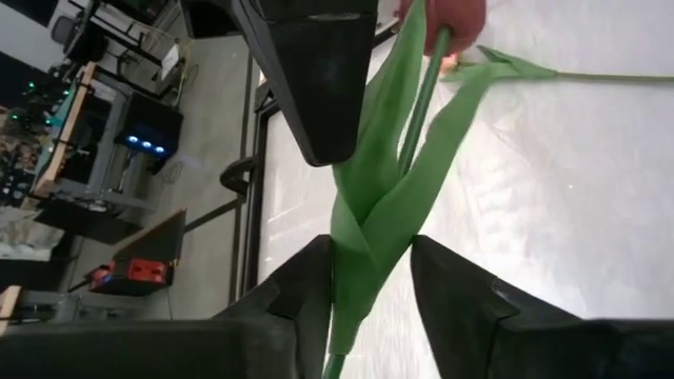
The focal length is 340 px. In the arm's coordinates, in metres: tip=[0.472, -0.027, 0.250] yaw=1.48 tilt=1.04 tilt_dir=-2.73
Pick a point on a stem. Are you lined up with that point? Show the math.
Stem: pixel (586, 77)
Spot straight below the gripper: (372, 252)
Error right in the image ≈ 0.093 m
Error up in the image ≈ 0.212 m
Image right, in the arm's axes = (cos(yaw), sin(yaw)) = (cos(1.48), sin(1.48)) = (0.091, 0.996)
Image up, in the arm's axes = (-sin(yaw), cos(yaw)) = (-0.996, 0.091)
Move = error right * image right + error up * image up = 0.093 * (0.091, 0.996) + 0.212 * (-0.996, 0.091) = (-0.203, 0.112) m
New position = tip + move = (0.472, -0.027) + (-0.203, 0.112) = (0.269, 0.085) m
Length of the move = sqrt((-0.203)^2 + 0.112^2) = 0.232 m
Lined up (within 0.02 m)? 0.232 >= 0.02, so no
